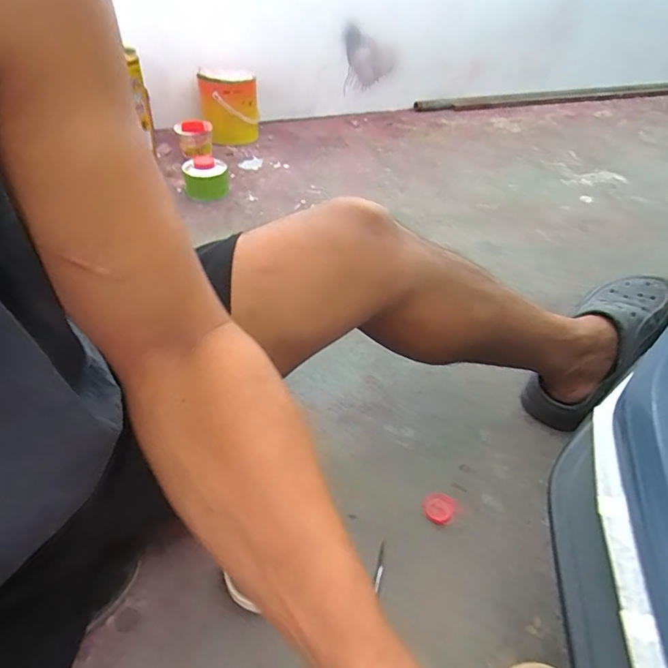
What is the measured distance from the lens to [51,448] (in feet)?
0.890

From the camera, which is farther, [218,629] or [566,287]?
[566,287]

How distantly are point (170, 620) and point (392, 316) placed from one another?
1.186 ft

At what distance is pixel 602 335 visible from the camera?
2.060ft

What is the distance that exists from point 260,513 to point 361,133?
54.28 inches

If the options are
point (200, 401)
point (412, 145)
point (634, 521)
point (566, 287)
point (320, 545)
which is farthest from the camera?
point (412, 145)

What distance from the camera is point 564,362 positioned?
0.617 meters

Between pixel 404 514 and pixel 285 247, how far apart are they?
0.328 metres

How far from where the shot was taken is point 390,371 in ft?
2.362

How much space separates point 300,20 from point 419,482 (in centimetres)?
135.9

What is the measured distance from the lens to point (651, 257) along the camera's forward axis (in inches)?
38.34

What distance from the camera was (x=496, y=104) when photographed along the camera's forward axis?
162.8 cm

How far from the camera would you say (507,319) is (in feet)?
1.914

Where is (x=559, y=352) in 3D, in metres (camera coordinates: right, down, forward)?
(0.284, 0.024, 0.613)

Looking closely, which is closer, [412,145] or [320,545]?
[320,545]

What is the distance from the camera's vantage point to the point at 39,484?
0.276 meters

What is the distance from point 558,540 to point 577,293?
626 millimetres

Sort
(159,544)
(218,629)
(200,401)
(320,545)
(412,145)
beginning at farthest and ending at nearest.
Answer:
(412,145) > (159,544) > (218,629) > (200,401) > (320,545)

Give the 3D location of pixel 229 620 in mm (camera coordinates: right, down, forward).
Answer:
(-99, 272, 463)

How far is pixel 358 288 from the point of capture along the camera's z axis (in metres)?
0.467

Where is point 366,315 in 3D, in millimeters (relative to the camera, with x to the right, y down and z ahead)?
(33, -18, 491)

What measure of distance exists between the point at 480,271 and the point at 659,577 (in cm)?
35.0

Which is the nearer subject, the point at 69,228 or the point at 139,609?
the point at 69,228
